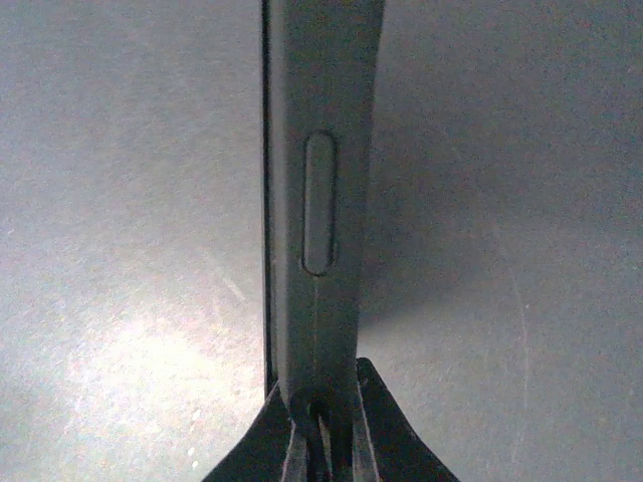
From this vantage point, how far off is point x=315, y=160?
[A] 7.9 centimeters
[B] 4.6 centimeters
B

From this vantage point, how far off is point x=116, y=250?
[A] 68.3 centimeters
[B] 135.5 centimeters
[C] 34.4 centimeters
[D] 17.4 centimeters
D

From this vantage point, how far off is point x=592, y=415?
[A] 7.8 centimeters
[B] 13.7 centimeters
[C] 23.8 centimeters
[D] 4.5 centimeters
B

